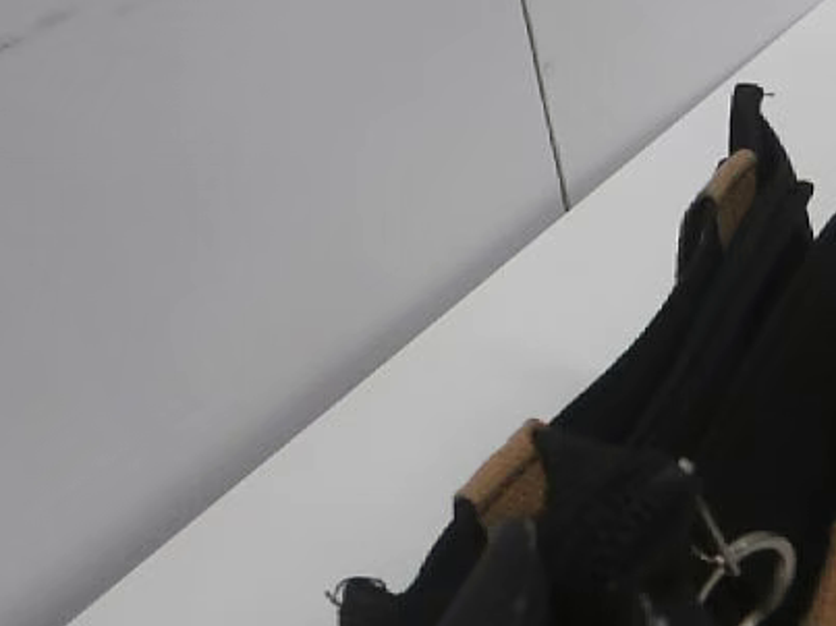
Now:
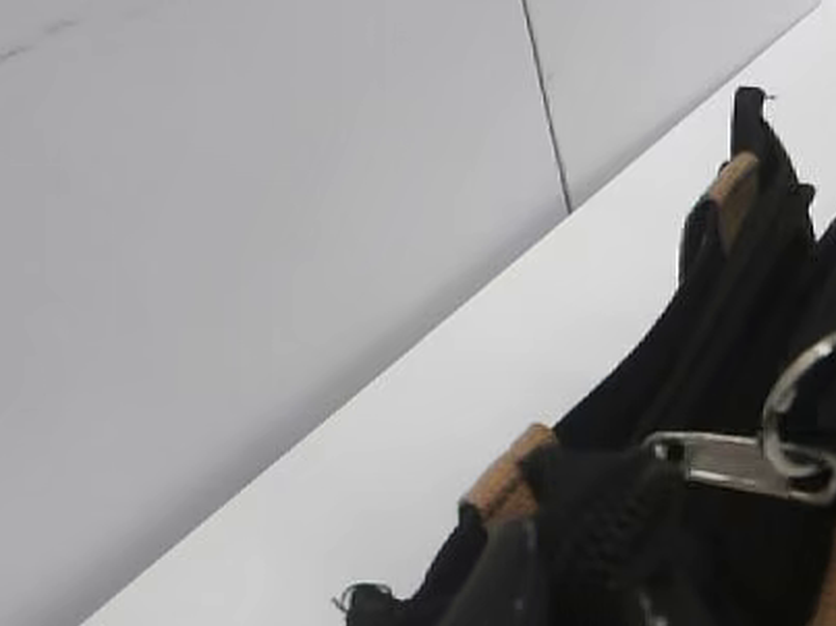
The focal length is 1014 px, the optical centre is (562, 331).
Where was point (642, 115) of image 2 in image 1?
[639, 113]
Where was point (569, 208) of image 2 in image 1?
[566, 205]
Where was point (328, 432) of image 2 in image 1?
[323, 428]
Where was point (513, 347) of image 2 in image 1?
[509, 344]
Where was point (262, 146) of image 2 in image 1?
[257, 140]
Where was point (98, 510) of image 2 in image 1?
[91, 506]
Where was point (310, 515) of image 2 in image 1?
[303, 511]
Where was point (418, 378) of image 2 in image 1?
[413, 374]
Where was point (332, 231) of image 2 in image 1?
[328, 226]
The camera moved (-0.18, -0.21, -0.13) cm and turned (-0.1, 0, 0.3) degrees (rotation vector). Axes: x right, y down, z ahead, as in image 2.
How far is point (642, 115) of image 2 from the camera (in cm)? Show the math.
Match in image 1: (639, 113)
Lens distortion: small
With the camera's turn undone = (639, 113) rotated by (0.1, 0, -0.3) degrees = (638, 111)
Shift in x = 638 - 642 = -4 px, too small to triangulate
Estimated depth: about 66.6 cm
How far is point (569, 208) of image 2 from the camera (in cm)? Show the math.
Match in image 1: (566, 205)
Lens distortion: small
With the camera's turn undone = (566, 205) rotated by (0.1, 0, -0.3) degrees = (565, 203)
Shift in y = 203 - 208 = -5 px, too small to triangulate
Estimated depth: about 63.9 cm
